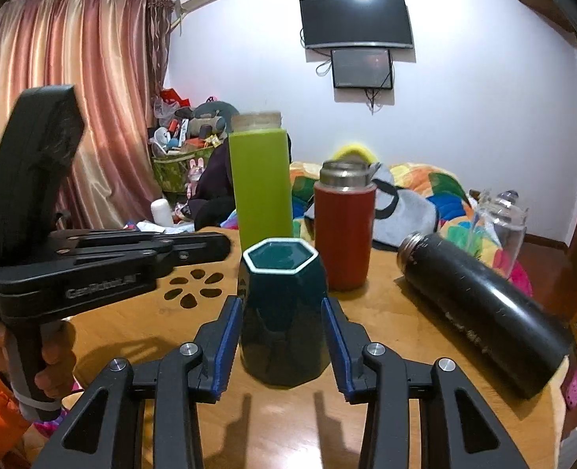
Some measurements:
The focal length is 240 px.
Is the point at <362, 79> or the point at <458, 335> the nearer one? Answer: the point at <458, 335>
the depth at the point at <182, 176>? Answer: 1.70 m
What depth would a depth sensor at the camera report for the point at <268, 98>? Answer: 1.67 m
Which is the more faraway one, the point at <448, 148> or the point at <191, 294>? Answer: the point at <448, 148>
